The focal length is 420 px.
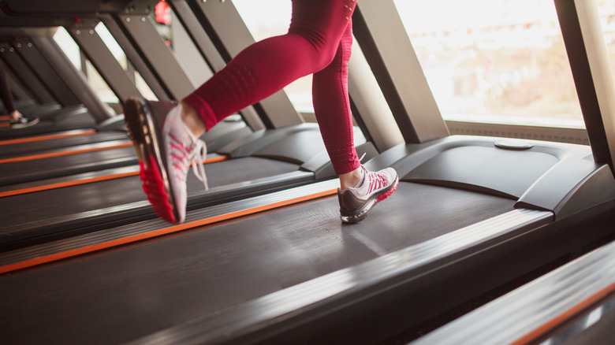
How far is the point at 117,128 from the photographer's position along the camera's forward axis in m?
5.39

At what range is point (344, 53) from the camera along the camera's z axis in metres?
1.29

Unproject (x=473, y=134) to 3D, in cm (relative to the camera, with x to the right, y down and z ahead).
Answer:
(123, -28, 314)

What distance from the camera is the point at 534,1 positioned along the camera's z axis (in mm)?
2646

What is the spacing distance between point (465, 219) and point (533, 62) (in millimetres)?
1853

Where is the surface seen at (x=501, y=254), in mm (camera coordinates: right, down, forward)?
(587, 250, 1286)

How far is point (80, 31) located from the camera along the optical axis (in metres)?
4.89

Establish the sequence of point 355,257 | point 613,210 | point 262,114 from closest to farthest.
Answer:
1. point 355,257
2. point 613,210
3. point 262,114

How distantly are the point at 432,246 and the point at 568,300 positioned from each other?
371 millimetres

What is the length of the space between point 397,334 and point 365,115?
1.50 m

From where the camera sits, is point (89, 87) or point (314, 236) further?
point (89, 87)

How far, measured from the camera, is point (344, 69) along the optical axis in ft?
4.30

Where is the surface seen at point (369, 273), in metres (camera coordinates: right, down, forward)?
(0.16, 0.26, 1.10)

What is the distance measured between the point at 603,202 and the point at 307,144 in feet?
5.87

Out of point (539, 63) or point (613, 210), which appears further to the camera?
point (539, 63)

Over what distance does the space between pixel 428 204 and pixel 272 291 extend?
843 millimetres

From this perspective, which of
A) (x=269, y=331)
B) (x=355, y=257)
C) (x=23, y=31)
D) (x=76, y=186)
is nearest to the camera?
(x=269, y=331)

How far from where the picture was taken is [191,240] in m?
1.53

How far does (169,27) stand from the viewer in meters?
5.60

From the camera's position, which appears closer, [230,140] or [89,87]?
[230,140]

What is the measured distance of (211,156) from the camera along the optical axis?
3258 mm

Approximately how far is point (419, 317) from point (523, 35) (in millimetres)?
2402

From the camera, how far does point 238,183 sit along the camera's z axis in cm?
231
